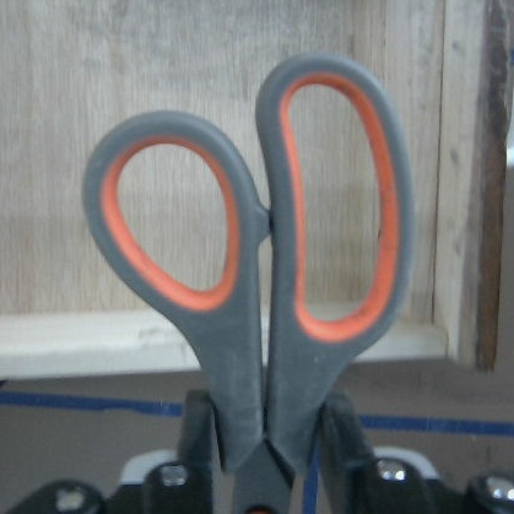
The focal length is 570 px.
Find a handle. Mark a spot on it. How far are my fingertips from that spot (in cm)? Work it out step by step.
Where the fingertips would meet: at (265, 426), depth ≈ 16.0 cm
Handle: at (312, 349), depth ≈ 14.0 cm
Ahead = object depth − fingertip depth = 14.0 − 16.0 = -2.0 cm
Right of the fingertips ≈ 1.0 cm
Down from the fingertips ≈ -2.6 cm
Distance = √(ahead² + right² + down²) = √((-2.0)² + 1.0² + (-2.6)²) = 3.4 cm
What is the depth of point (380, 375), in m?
0.387
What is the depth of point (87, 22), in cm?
24.7
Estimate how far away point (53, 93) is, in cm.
24.9
